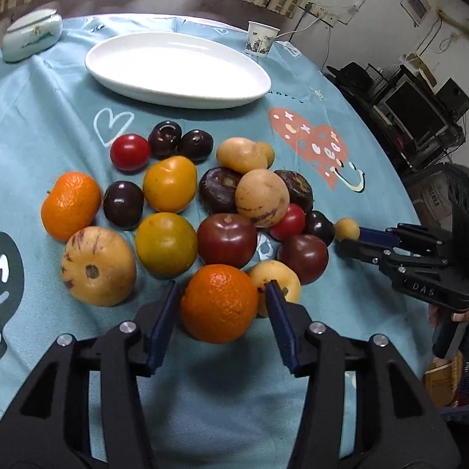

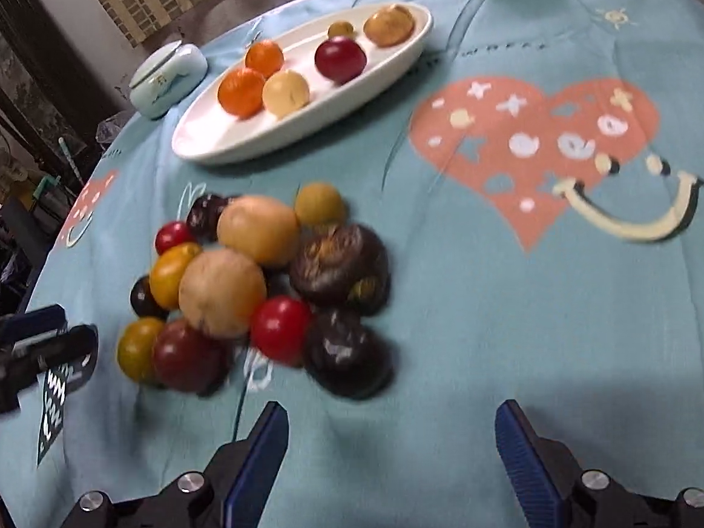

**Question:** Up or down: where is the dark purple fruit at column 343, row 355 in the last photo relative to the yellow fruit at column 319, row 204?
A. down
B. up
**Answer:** A.

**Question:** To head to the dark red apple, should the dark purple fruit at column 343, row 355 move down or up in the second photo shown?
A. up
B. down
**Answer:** A.

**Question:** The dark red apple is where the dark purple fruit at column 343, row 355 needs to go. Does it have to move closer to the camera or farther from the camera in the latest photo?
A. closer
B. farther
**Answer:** B.

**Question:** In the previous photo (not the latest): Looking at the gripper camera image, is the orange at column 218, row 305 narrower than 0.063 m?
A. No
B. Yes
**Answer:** B.

